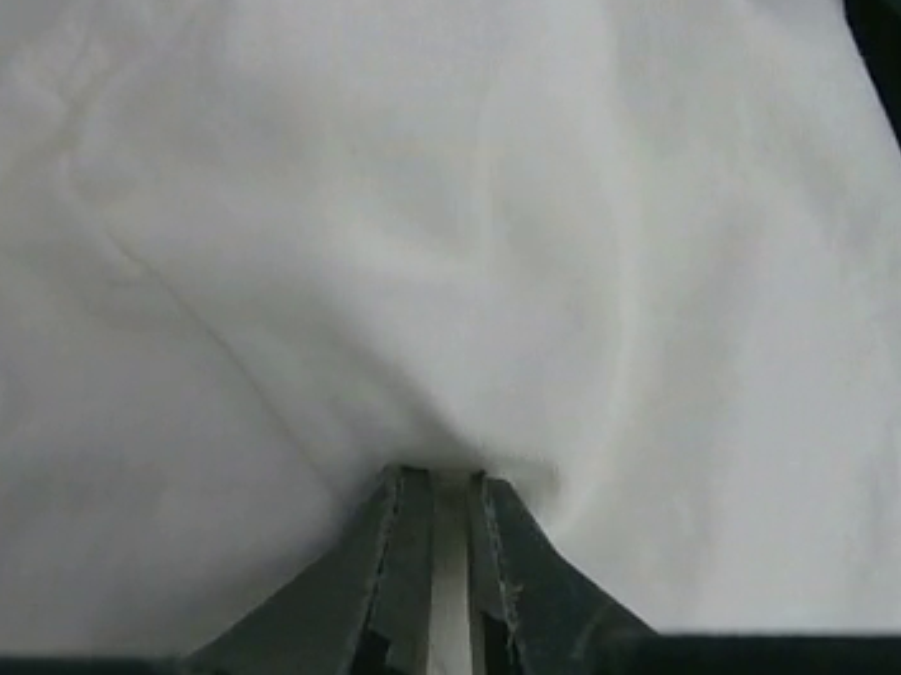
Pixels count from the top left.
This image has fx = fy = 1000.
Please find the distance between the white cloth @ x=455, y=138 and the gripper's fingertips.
About 5.1 cm
